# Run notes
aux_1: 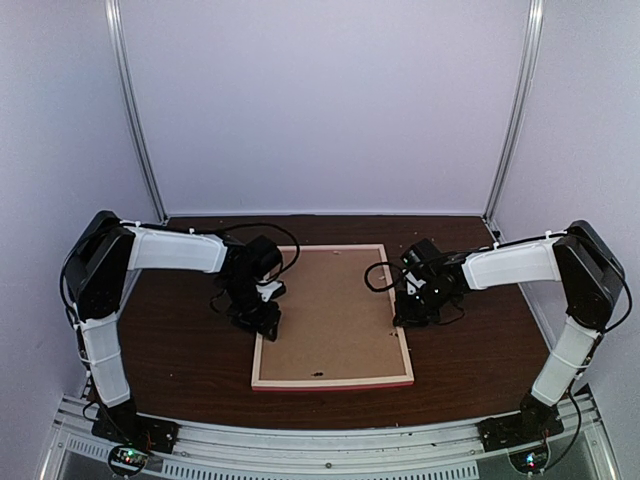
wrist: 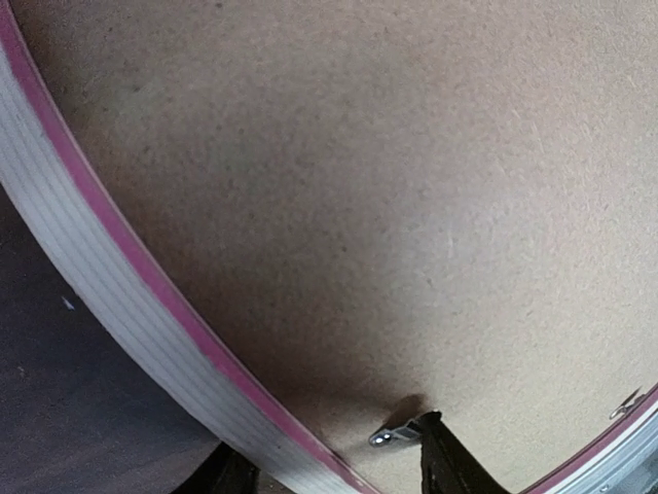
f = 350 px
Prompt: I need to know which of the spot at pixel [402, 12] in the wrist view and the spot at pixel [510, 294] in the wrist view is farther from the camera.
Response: spot at pixel [510, 294] in the wrist view

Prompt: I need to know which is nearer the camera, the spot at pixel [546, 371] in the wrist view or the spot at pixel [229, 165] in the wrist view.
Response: spot at pixel [229, 165] in the wrist view

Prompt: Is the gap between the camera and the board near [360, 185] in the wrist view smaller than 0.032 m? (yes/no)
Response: no

